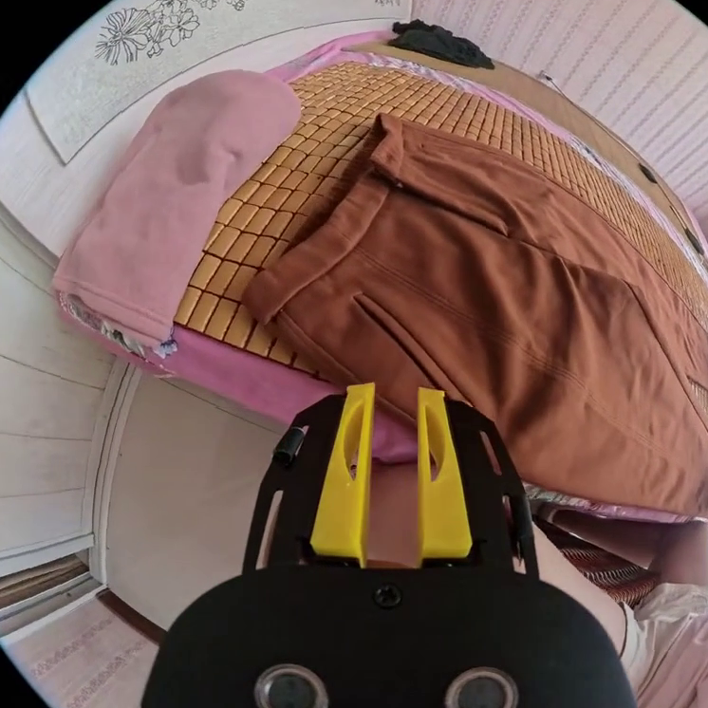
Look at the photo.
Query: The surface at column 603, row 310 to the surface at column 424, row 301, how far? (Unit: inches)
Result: 10.9 inches.
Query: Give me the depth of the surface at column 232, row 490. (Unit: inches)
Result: 29.6 inches.
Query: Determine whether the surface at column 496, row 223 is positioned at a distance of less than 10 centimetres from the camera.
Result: No.
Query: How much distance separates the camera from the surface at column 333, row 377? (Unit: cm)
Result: 24.4 centimetres.
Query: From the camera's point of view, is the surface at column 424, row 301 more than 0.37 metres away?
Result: No.
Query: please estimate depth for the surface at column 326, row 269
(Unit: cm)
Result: 26.2 centimetres.
